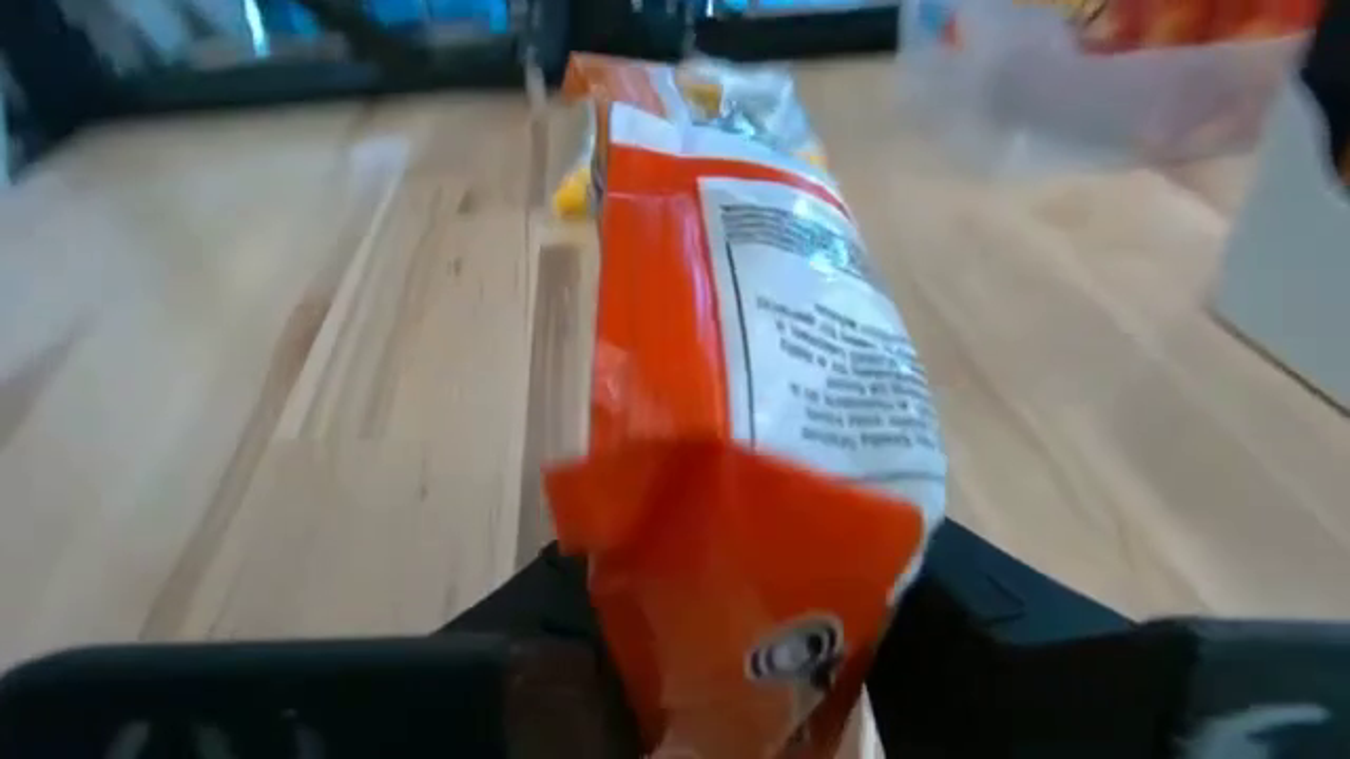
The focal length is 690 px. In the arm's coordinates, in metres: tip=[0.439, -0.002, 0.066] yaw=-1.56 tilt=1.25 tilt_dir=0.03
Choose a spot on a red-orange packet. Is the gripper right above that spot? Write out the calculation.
Red-orange packet: pixel (737, 361)
Spot straight below the gripper: (754, 497)
Gap right in the picture ≈ -0.003 m
Gap up in the picture ≈ -0.021 m (as if seen from straight overhead; perspective puts the point's pixel above the landing spot)
Picture right, in the arm's axes = (cos(yaw), sin(yaw)) = (cos(-1.56), sin(-1.56)) = (0.011, -1.000)
Picture up, in the arm's axes = (-sin(yaw), cos(yaw)) = (1.000, 0.011)
Move = gap right × picture right + gap up × picture up = -0.003 × (0.011, -1.000) + (-0.021) × (1.000, 0.011) = (-0.021, 0.003) m
Target = tip + move = (0.439, -0.002) + (-0.021, 0.003) = (0.418, 0.001) m
Length of the move = √((-0.021)² + 0.003²) = 0.021 m
Lined up (within 0.02 m)? 0.021 ≥ 0.02, so no
